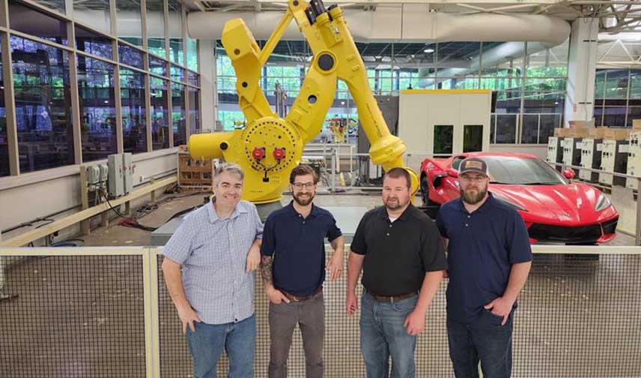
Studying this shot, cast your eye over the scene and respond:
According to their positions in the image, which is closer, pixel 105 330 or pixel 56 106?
pixel 105 330

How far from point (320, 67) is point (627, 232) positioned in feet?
19.7

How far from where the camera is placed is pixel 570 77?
1844cm

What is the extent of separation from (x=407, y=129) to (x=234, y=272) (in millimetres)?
10692

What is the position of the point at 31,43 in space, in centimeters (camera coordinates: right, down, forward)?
(-473, -239, 748)

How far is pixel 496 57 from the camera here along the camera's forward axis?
65.1ft

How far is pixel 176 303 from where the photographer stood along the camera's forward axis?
2502mm

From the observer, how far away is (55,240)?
301 inches

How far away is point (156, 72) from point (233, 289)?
477 inches

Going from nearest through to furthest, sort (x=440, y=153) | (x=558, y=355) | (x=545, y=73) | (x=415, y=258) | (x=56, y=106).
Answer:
(x=415, y=258) < (x=558, y=355) < (x=56, y=106) < (x=440, y=153) < (x=545, y=73)

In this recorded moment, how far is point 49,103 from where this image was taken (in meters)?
8.12

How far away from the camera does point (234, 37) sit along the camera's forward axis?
611cm

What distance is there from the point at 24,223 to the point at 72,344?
4.06 metres

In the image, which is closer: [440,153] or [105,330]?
[105,330]

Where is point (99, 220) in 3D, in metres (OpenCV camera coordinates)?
(-4.45, 0.64, 9.17)

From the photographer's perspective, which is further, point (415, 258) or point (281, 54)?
point (281, 54)

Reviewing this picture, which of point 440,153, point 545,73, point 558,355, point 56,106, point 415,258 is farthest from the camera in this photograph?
point 545,73

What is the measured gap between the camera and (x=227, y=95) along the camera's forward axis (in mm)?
20453

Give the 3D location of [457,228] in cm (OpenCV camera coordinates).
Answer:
(79, 23, 264)

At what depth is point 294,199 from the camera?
107 inches

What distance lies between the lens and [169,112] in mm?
14320

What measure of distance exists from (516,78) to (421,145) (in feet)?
32.2

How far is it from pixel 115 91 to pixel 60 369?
8.28 metres
